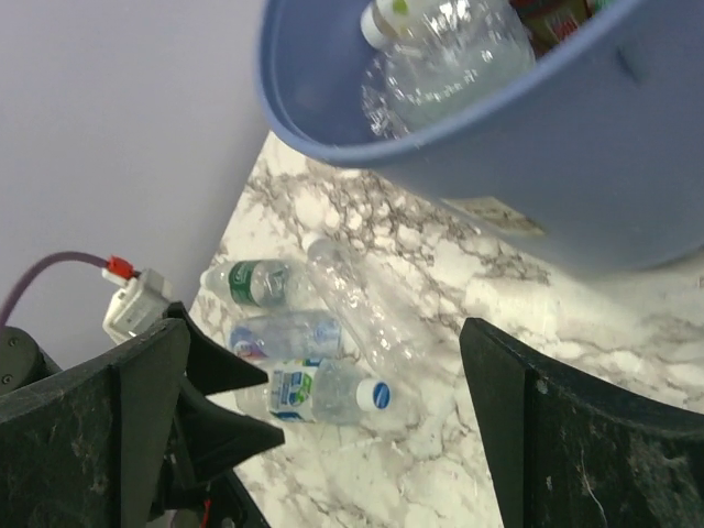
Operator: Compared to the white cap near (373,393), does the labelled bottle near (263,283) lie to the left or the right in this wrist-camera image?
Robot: Left.
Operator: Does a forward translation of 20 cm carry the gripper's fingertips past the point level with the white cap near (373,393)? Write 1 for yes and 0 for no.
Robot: 1
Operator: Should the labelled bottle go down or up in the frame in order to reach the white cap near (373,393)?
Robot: Down.
